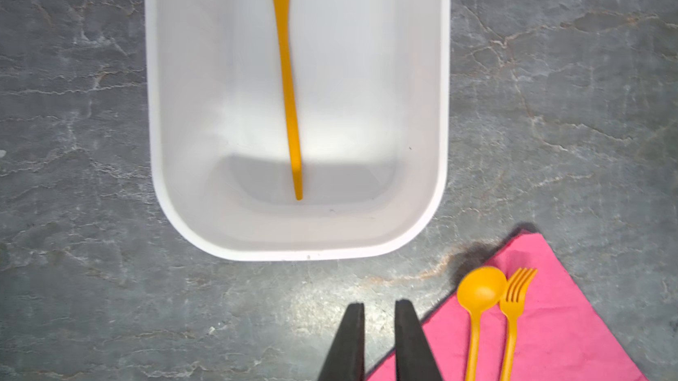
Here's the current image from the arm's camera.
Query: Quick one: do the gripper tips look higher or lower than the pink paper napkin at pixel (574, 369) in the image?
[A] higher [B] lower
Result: A
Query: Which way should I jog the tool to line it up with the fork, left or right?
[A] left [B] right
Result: B
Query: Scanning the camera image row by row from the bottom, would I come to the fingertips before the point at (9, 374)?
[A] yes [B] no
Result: B
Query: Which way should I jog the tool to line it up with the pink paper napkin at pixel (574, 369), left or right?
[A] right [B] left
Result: A
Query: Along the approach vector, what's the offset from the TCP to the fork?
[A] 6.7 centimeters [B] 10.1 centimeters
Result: B
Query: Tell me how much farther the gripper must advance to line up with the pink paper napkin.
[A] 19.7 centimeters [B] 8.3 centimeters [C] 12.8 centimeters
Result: B
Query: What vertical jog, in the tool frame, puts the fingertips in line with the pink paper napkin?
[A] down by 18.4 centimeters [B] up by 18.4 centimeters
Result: A
